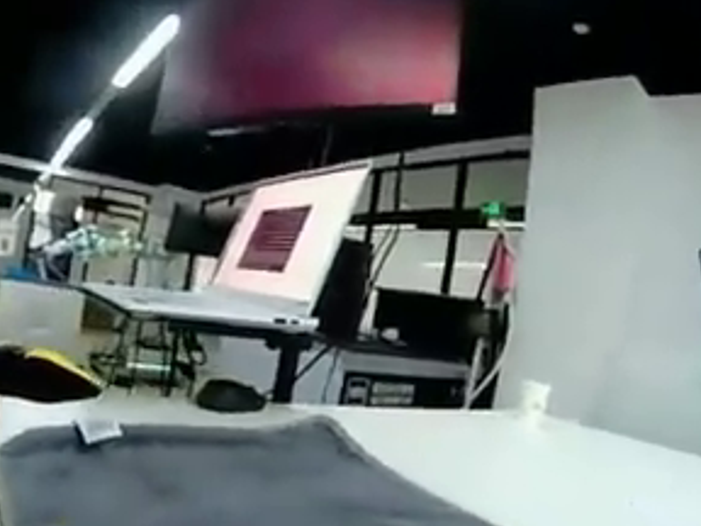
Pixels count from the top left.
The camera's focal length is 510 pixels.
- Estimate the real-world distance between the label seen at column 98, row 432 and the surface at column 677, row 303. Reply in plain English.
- Between the label seen at column 98, row 432 and the surface at column 677, row 303, the distance is 2.8 m.
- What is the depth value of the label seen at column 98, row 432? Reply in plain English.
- The distance from the camera to the label seen at column 98, row 432 is 0.3 m.
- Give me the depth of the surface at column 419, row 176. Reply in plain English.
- Along the camera's viewing axis, the surface at column 419, row 176 is 4.6 m out.
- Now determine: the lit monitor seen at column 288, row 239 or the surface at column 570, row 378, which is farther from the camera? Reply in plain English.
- Between the lit monitor seen at column 288, row 239 and the surface at column 570, row 378, the more distant from the lens is the surface at column 570, row 378.
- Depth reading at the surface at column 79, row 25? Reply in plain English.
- The z-distance from the camera to the surface at column 79, row 25 is 3.0 m.
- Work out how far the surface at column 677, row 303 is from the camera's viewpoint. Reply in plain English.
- The depth at the surface at column 677, row 303 is 2.3 m.
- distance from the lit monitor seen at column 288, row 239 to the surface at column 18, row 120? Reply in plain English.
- The 3D distance between the lit monitor seen at column 288, row 239 and the surface at column 18, row 120 comes to 5.3 m.
